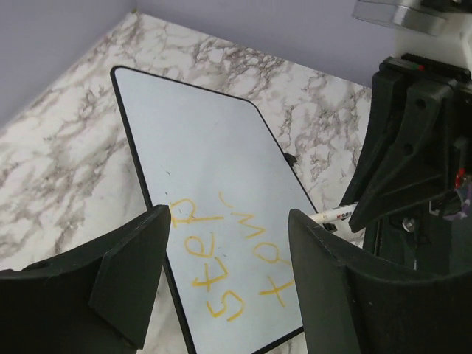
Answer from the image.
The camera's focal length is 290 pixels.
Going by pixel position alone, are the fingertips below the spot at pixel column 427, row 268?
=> no
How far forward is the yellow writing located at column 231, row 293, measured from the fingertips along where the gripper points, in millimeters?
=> 22 millimeters
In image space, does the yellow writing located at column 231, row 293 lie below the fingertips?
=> yes
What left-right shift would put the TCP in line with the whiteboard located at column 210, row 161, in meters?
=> left 0.032 meters
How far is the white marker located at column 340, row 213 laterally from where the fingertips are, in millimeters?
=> right 88 millimeters
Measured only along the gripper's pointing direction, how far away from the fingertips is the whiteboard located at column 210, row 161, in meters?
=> 0.203 meters
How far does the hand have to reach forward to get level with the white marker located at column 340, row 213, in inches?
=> 1.8 inches
